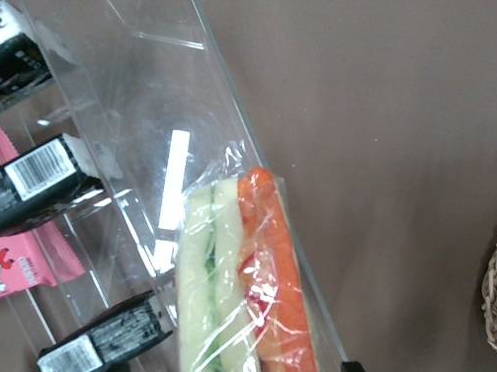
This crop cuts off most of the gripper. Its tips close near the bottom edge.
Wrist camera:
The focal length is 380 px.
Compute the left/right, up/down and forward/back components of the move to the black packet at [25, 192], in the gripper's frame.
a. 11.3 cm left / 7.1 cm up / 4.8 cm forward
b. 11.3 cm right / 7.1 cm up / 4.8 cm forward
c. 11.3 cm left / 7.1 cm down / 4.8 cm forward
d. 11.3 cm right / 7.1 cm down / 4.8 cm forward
a
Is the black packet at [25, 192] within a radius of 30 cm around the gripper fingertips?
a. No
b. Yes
b
